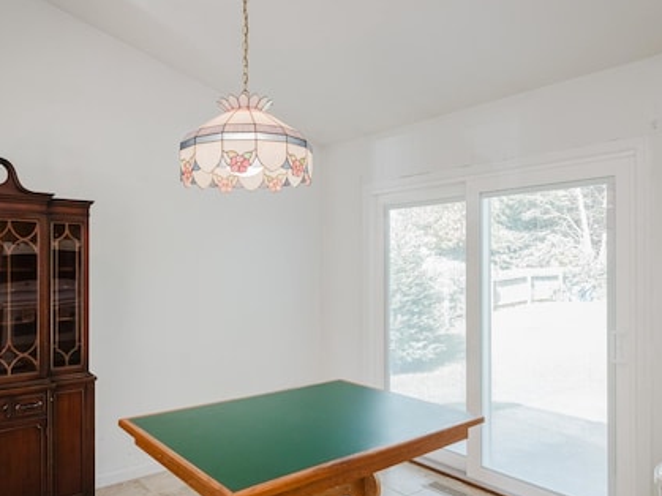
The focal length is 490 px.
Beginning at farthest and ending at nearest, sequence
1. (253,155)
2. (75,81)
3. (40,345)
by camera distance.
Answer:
(75,81) → (40,345) → (253,155)

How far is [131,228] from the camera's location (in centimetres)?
340

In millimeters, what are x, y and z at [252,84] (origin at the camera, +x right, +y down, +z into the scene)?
(-617, -1247, 3713)

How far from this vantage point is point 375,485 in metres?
2.55

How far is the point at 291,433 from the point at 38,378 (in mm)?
1570

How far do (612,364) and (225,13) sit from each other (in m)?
3.01

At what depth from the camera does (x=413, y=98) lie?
3523 mm

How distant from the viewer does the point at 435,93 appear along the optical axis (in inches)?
135

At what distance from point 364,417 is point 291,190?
2516 mm

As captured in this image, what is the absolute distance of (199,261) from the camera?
3787mm

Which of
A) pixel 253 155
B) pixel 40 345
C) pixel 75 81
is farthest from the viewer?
pixel 75 81

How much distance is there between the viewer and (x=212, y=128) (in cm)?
175

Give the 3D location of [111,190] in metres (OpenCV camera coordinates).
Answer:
(-1.56, -0.41, 3.31)

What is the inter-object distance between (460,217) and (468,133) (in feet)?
1.93

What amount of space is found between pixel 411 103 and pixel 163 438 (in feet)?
9.01

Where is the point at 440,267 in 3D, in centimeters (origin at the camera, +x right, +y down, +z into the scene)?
(80, 15, 381)

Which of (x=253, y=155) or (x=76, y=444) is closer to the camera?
(x=253, y=155)

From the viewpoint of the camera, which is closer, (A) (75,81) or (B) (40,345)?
(B) (40,345)

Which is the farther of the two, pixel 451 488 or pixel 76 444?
pixel 451 488

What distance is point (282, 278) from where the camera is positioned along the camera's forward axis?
4.35 metres

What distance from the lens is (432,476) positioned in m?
3.61

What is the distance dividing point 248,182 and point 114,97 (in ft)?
6.52

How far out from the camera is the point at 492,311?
3487 mm
